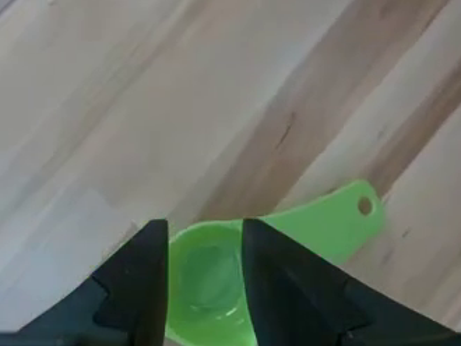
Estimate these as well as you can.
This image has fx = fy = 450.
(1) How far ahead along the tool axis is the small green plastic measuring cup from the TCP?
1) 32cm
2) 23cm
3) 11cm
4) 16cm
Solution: 3)
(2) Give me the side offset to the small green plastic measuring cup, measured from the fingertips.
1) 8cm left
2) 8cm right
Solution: 2)
